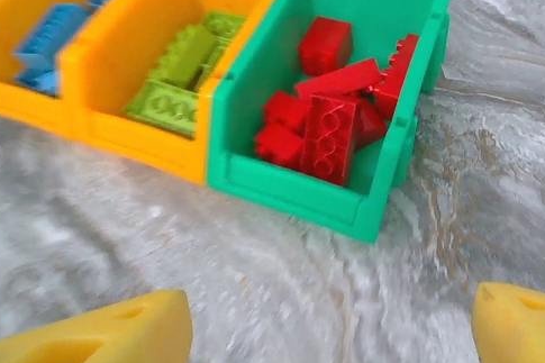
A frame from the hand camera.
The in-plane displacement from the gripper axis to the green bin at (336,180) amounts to 6 mm right and 77 mm down.
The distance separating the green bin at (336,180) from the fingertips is 200 mm.
